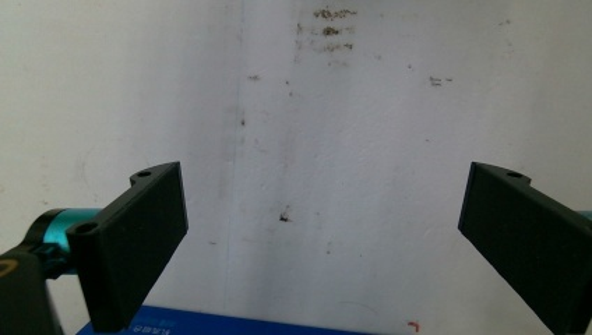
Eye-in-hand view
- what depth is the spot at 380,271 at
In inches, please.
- 9.1 in
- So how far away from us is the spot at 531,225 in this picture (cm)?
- 7.4 cm
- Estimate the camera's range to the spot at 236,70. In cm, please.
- 21.1 cm
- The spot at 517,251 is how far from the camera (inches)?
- 3.1 in
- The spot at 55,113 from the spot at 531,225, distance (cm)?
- 27.7 cm
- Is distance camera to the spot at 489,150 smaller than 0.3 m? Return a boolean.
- true
